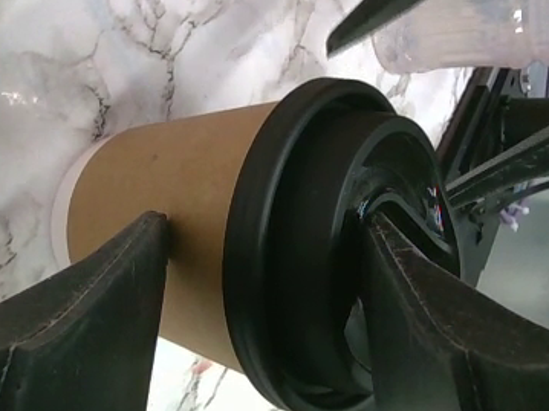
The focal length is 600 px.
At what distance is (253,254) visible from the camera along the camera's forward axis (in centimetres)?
12.8

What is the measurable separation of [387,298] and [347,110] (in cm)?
5.7

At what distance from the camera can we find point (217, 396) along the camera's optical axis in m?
0.269

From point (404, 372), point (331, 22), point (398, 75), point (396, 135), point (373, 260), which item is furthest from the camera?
point (398, 75)

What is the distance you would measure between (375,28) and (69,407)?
151 millimetres

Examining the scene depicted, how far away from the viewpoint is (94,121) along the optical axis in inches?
8.03

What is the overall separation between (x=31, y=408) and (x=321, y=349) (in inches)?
2.74

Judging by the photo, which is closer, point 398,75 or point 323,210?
point 323,210

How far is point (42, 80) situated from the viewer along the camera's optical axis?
0.186 meters

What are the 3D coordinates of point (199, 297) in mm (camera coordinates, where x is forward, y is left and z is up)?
(142, 17, -21)

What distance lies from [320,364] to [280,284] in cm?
2.0

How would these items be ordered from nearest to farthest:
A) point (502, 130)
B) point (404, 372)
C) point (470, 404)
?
point (470, 404)
point (404, 372)
point (502, 130)

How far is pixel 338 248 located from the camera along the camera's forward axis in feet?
0.425

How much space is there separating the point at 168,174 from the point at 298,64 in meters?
0.162

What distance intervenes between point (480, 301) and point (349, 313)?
4.9 centimetres

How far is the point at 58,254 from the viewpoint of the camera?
198 mm

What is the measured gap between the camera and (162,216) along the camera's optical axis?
15.1 centimetres

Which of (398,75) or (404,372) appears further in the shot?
(398,75)

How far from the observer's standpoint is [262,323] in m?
0.132

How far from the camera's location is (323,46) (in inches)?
12.50

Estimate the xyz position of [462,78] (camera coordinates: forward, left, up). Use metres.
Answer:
(0.497, -0.160, 0.108)

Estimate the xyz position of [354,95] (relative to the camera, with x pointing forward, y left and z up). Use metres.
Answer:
(0.153, -0.021, 0.029)

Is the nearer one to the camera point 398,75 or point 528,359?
point 528,359
